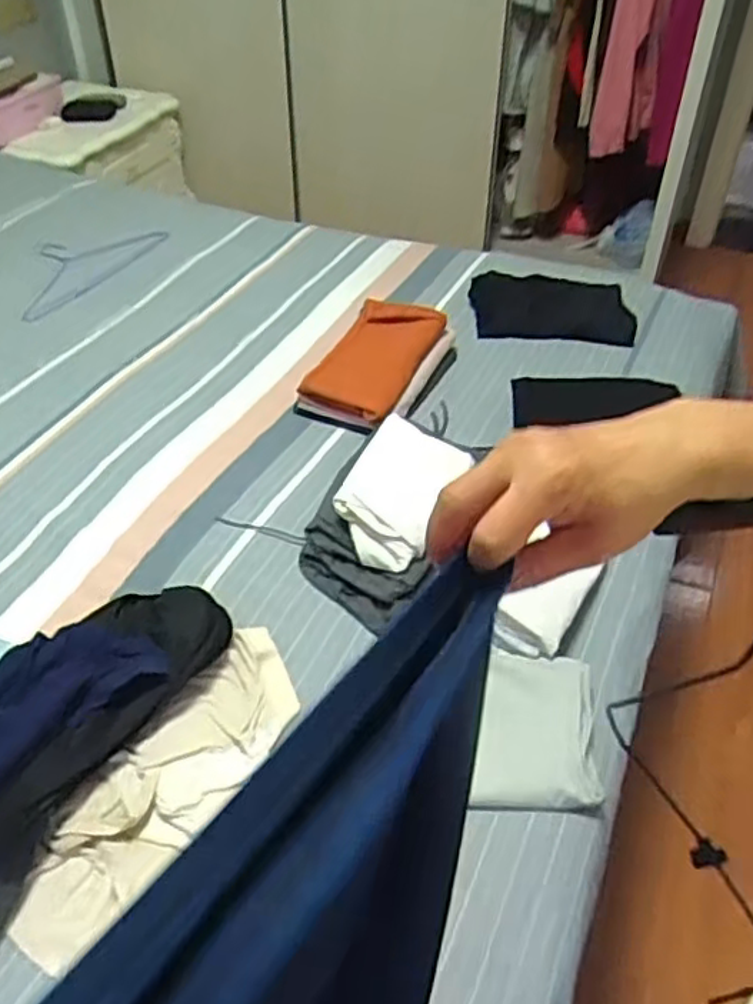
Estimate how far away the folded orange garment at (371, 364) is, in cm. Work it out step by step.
Edge pixels: (425, 307), (334, 420)
Physical size ≈ 24.8 cm
Size in the image = sqrt((425 - 334)^2 + (420 - 307)^2) = 145 px
Focal length ≈ 810 px
Distance from the camera = focal length * physical size / size in the image = 810 * 24.8 / 145 = 138.5 cm
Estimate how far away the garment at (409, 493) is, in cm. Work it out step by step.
Edge pixels: (430, 434), (361, 562)
Physical size ≈ 20.1 cm
Size in the image = sqrt((430 - 361)^2 + (562 - 434)^2) = 145 px
Distance from the camera = focal length * physical size / size in the image = 810 * 20.1 / 145 = 112.3 cm
